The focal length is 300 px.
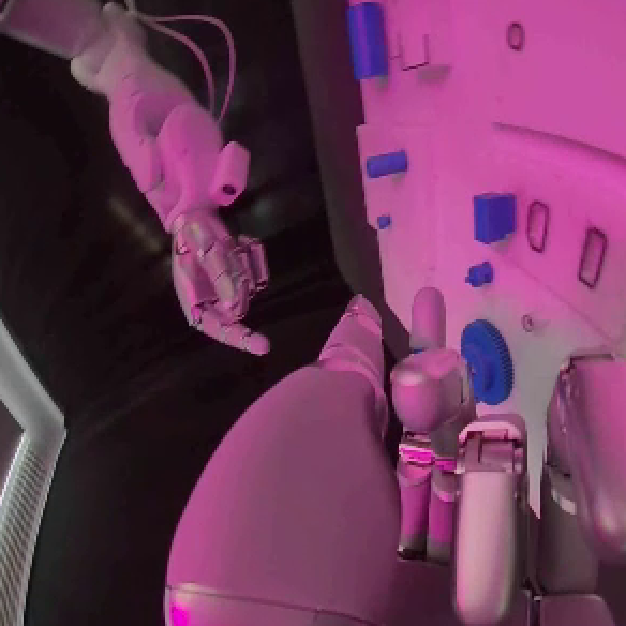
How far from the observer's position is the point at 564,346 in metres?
0.126

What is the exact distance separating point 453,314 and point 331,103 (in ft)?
1.239

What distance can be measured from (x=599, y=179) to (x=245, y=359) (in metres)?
1.105

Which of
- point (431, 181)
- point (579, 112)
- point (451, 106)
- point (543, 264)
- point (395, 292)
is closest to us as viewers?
point (579, 112)

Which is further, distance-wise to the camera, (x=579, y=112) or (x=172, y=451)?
(x=172, y=451)

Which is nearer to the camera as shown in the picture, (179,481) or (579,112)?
(579,112)

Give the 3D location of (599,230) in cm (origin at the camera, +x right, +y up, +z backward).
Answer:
(12.5, 3.9, -9.0)

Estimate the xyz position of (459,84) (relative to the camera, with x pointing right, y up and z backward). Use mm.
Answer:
(92, 133, -168)

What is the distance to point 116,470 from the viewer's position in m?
0.903

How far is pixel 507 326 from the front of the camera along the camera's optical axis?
0.180m

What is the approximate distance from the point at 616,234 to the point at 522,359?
10.6cm

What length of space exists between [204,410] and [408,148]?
0.937 meters

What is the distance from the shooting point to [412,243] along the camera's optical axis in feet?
1.016

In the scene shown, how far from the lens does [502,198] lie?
0.463ft

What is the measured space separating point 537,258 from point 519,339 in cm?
5.4

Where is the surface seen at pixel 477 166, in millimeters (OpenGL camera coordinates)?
(107, 86, -174)

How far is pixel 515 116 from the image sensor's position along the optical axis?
0.413 ft

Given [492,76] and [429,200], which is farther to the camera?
[429,200]

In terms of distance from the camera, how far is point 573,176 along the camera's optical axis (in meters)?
0.100

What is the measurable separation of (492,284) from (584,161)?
10.6 centimetres

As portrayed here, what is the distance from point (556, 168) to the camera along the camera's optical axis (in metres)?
0.109

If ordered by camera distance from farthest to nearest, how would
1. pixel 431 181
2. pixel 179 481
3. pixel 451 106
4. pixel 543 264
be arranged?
1. pixel 179 481
2. pixel 431 181
3. pixel 451 106
4. pixel 543 264

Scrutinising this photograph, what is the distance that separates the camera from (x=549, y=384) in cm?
14.2
